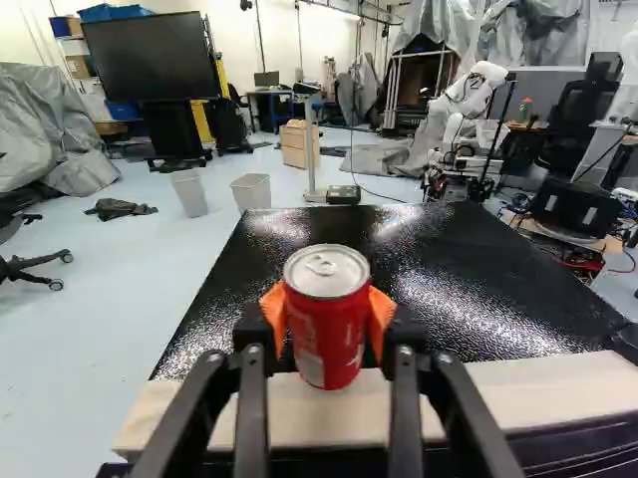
Prompt: how far away is the red can at [325, 344] from the camera in this shot
Give it in m. Return JSON.
Response: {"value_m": 0.16}

Prompt: Is the wooden box at [295, 146] or is the black fridge at [440, 248] the farther one from the camera? Return JSON.
Response: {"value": "wooden box"}

Prompt: Between the pale strip at [517, 394] and the spot at [374, 245], how much farther out is the latter, in m? Return JSON.
Response: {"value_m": 0.18}

